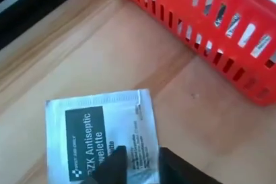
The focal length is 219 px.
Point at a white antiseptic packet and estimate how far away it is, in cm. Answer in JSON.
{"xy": [101, 142], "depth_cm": 10.5}
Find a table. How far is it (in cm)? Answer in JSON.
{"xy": [219, 134], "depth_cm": 10.3}
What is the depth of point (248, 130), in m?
0.103
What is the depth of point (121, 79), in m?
0.115
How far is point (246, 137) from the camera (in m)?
0.102
